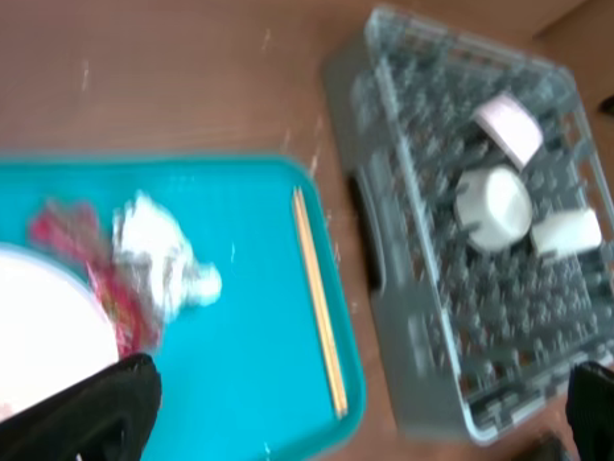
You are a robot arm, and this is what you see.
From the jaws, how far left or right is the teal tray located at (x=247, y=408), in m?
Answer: 0.107 metres left.
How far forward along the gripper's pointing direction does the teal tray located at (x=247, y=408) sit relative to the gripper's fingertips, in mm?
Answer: Around 207 millimetres.
